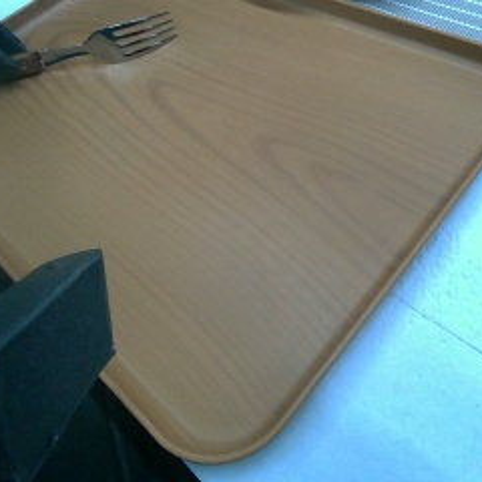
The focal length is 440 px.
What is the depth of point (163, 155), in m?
0.26
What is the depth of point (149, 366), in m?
0.19
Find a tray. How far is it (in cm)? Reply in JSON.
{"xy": [258, 159], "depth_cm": 24.4}
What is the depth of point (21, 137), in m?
0.29
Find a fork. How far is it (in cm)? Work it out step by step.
Position in the image: (119, 43)
Edges: (44, 64), (173, 28)
Size in pixels = sqrt((173 - 44)**2 + (64 - 28)**2) = 134 px
Real size ~ 10.0 cm
Distance = focal length * real size / size in pixels = 440 * 10.0 / 134 = 32.8 cm
